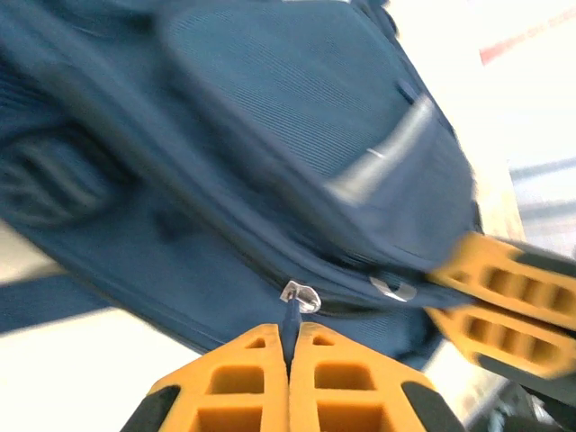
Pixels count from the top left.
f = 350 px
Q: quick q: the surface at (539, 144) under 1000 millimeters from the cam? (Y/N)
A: Y.
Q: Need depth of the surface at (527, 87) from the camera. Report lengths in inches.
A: It's 23 inches away.
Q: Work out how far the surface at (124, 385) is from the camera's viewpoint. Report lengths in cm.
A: 19 centimeters.
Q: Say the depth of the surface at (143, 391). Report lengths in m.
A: Roughly 0.20 meters.
